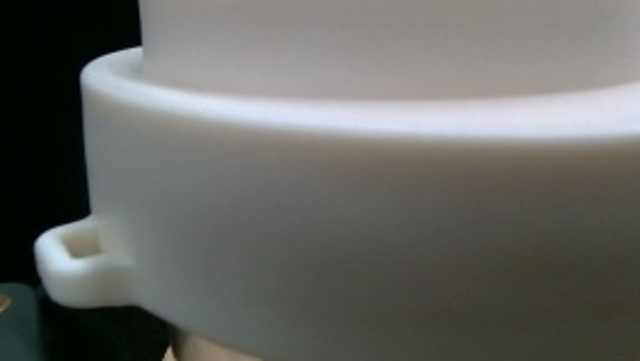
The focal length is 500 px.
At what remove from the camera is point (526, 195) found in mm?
45

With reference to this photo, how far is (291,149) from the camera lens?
0.047 meters

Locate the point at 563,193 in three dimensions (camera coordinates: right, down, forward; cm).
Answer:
(2.3, 0.1, 4.5)

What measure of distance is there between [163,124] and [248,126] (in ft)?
0.035

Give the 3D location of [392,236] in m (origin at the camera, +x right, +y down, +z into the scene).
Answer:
(0.007, 0.005, 0.048)

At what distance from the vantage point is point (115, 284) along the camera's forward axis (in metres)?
0.065

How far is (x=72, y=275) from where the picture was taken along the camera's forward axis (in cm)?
6.5

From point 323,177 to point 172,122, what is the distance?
0.68 inches

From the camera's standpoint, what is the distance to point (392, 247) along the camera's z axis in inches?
1.89

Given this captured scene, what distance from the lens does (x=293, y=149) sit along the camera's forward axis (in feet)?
0.155

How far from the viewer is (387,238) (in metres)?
0.048

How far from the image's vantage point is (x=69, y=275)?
6.5 cm

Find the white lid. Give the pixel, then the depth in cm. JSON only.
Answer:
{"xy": [419, 163], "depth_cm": 4.5}
